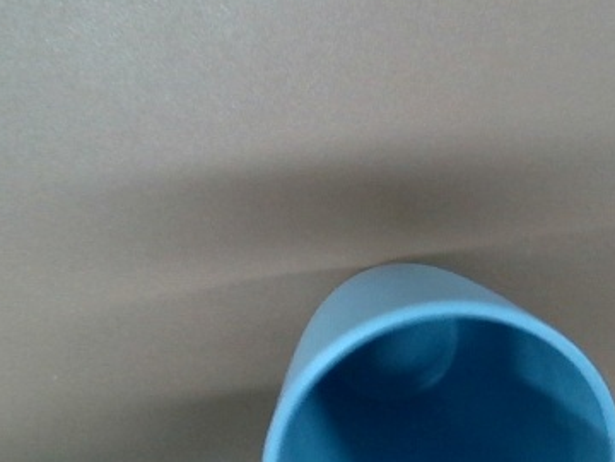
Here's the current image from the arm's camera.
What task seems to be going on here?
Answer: It isn't clear from this view, but the camera may be moving near a blue cup to pick it up.
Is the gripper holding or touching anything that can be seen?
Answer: Nothing that can be seen.
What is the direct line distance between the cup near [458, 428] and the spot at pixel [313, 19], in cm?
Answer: 13.7
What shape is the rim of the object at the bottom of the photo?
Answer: The rim is round.
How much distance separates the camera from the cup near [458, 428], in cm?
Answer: 19.8
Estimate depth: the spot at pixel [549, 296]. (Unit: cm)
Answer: 24.4
